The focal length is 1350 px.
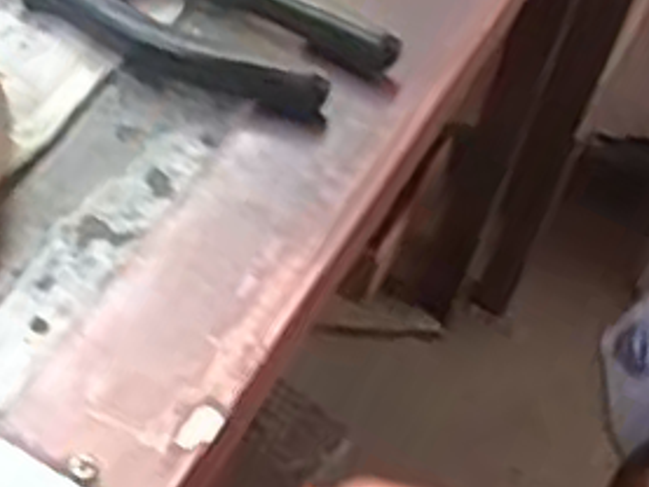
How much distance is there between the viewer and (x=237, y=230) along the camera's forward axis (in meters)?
0.40

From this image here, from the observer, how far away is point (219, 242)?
15.56 inches

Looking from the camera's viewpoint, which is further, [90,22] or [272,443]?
[272,443]

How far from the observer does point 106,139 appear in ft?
1.37

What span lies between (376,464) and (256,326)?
2.392ft

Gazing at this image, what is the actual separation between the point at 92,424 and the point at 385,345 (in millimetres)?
797

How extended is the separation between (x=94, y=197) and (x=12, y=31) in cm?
7.7

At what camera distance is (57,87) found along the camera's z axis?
1.394ft

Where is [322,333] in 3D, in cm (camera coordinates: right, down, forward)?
(-0.2, 7.4, 111.2)

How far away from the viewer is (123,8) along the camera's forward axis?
43.4 cm

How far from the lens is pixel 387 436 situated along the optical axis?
3.598ft

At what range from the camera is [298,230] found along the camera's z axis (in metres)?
0.40

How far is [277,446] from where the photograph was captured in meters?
1.07

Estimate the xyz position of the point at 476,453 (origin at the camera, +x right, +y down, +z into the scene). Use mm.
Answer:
(122, 169, 1116)

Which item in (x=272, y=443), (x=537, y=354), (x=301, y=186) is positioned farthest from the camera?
(x=537, y=354)

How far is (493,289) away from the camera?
1.18m

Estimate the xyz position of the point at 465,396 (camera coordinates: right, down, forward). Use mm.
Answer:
(116, 127, 1144)

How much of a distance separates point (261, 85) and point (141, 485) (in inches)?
5.66

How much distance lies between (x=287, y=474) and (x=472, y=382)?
18.7 centimetres

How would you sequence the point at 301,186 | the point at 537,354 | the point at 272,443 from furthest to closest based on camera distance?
1. the point at 537,354
2. the point at 272,443
3. the point at 301,186

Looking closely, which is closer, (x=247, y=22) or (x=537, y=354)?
(x=247, y=22)
